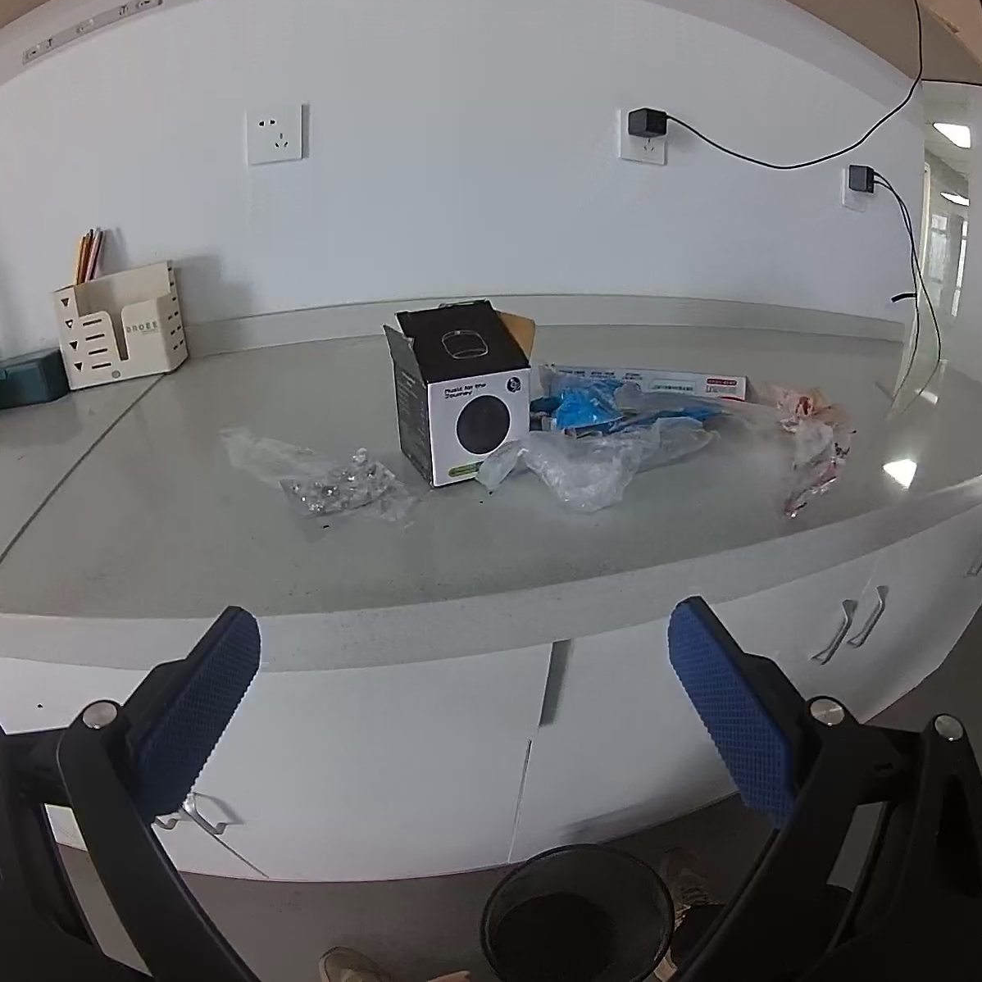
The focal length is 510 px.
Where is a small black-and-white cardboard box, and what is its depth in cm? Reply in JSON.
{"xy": [458, 365], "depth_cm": 35.3}
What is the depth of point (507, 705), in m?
0.367
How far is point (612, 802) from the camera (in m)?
0.560
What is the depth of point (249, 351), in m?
0.755
